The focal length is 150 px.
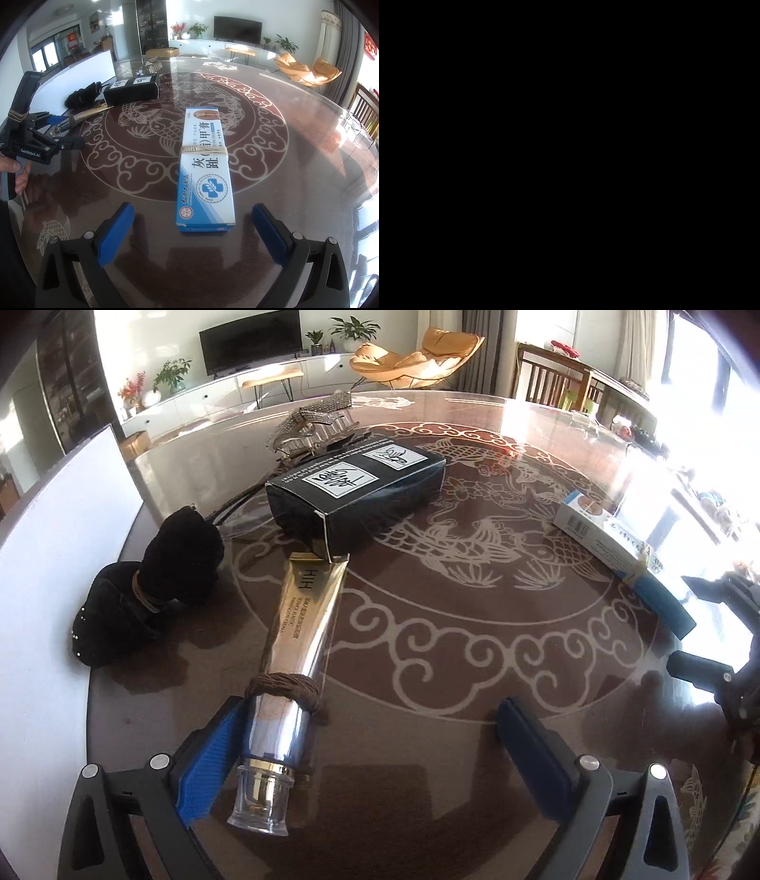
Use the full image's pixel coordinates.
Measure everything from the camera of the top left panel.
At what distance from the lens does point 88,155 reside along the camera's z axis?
164 mm

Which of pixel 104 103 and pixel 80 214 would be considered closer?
pixel 80 214

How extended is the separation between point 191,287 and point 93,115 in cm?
30.5

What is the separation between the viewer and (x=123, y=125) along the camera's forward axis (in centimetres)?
19.9

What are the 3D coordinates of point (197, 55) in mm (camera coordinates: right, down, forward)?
(105, -2038, 2245)

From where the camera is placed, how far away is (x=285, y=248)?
5.7 centimetres

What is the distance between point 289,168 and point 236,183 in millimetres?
74

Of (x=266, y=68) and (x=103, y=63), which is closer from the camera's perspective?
(x=103, y=63)

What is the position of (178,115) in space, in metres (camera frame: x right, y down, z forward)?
(-0.019, -0.071, 0.206)

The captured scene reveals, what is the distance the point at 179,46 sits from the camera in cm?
226.3

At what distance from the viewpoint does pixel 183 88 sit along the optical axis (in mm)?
265

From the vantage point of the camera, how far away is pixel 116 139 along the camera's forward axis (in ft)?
0.591

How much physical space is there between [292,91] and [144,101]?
14.86 inches

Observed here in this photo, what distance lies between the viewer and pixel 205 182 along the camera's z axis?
11.0cm

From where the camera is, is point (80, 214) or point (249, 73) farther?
point (249, 73)

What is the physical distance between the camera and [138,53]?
9.846 feet

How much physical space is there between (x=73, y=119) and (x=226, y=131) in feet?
0.916

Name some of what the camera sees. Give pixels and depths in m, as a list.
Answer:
- table (272,189): 0.131 m
